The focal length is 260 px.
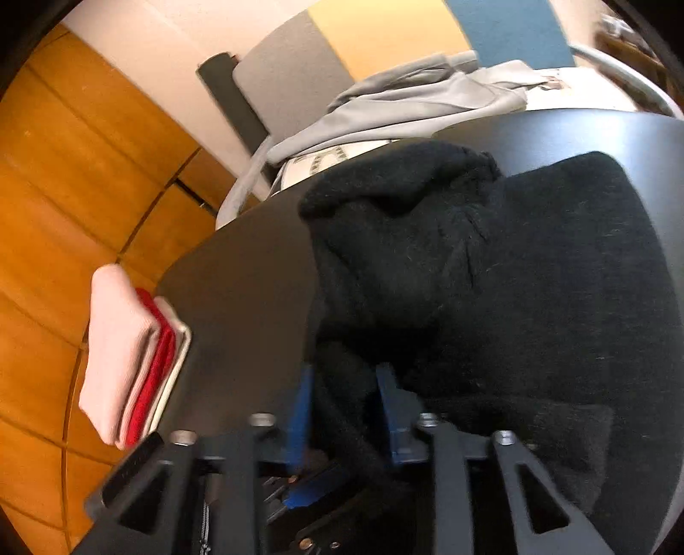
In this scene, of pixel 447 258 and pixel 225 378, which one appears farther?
pixel 225 378

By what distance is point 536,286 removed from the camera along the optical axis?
0.120 meters

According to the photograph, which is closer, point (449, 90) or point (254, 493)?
point (254, 493)

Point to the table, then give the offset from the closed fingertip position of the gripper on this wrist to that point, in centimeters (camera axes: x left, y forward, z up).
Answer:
[248, 278], offset (12.9, 21.5, 6.5)

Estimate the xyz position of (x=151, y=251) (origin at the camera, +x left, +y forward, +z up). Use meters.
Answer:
(0.785, 0.862, 0.194)

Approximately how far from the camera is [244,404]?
0.233m

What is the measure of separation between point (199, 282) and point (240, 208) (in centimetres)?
31.5

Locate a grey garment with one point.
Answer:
[419,98]

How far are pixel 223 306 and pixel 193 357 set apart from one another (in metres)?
0.095

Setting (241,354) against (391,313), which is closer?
(391,313)

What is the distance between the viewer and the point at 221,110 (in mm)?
823

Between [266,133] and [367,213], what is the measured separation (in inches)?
38.52

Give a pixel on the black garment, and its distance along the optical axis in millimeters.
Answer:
[491,278], 143 millimeters

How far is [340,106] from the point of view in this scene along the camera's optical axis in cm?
59.6

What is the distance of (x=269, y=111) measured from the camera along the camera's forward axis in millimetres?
752

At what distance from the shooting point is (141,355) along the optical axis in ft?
0.964

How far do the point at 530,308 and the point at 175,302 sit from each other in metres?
0.614

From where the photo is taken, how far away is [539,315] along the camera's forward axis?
0.367ft

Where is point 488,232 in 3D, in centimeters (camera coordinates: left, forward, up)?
(-10.2, 15.8, 4.6)

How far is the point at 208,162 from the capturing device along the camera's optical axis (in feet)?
3.742
